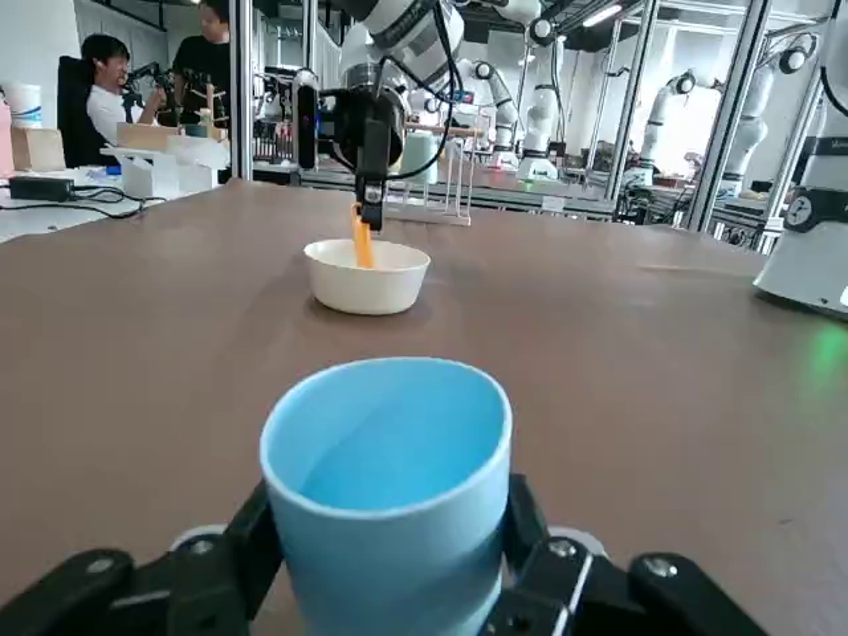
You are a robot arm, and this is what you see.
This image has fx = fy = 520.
[request] So if I just push forward from here, do I pass within 2 centimetres of the light-blue cylindrical cup seen at column 384, row 453? (yes/no)
[reply] Yes
